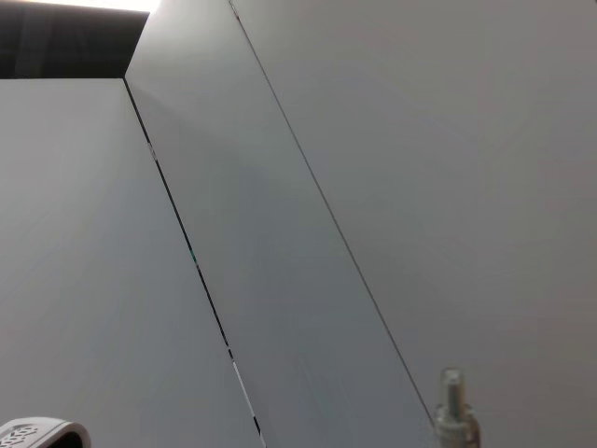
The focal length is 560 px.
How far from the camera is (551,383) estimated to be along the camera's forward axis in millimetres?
557

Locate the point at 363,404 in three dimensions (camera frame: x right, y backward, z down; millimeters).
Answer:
(79, -771, 243)

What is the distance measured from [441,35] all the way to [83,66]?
2672 mm

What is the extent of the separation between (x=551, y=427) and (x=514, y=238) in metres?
0.19

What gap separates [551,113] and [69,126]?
92.2 centimetres

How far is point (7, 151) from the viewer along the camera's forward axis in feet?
3.37

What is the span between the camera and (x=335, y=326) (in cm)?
79.4

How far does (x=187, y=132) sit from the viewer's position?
41.00 inches

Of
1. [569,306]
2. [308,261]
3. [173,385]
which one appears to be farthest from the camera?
[173,385]

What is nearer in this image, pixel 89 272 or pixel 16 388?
pixel 16 388

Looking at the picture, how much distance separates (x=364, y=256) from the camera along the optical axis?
730mm

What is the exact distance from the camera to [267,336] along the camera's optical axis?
0.93 m

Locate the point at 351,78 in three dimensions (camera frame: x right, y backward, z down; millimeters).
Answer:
(57, -701, -181)

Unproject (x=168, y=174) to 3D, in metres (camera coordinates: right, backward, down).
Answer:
(-0.270, -1.122, -0.102)

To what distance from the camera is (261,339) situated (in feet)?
3.10

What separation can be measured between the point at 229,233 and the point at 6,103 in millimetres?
508

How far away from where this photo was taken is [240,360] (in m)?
1.00

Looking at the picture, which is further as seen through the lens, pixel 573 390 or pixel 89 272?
pixel 89 272

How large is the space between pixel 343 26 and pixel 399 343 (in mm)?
396

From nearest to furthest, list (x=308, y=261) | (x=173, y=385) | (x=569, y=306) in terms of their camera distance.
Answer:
(x=569, y=306) < (x=308, y=261) < (x=173, y=385)

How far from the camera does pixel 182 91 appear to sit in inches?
40.58

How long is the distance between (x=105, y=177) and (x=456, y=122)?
0.75 m

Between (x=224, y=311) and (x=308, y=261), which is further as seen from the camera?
(x=224, y=311)
